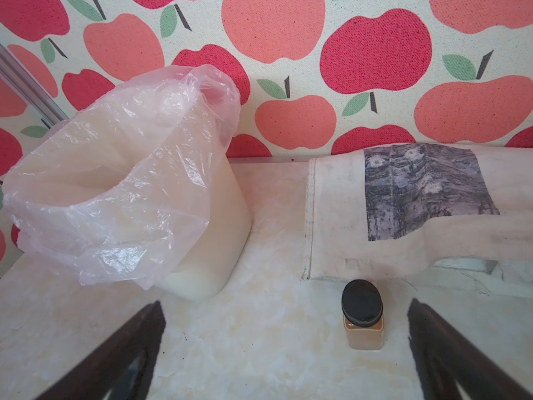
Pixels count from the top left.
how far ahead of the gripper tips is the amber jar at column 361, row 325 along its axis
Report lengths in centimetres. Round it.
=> Approx. 11 cm
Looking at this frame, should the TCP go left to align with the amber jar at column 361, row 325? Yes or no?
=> No
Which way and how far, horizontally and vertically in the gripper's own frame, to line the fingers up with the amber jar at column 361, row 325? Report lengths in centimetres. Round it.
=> Right 8 cm and down 17 cm
